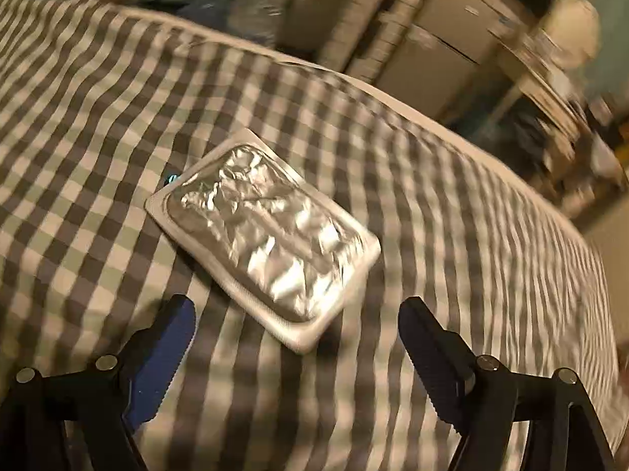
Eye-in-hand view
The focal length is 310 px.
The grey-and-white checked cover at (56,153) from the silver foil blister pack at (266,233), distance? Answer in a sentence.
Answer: Taking depth into account, the grey-and-white checked cover at (56,153) and the silver foil blister pack at (266,233) are 128 mm apart.
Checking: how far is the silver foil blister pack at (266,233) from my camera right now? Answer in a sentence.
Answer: Seen from the camera, the silver foil blister pack at (266,233) lies at a depth of 148 mm.
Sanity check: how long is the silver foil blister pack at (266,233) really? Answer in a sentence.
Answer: At full length, the silver foil blister pack at (266,233) measures close to 107 mm.
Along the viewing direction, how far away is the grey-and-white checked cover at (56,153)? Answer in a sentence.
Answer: From where the picture was taken, the grey-and-white checked cover at (56,153) is about 133 mm away.
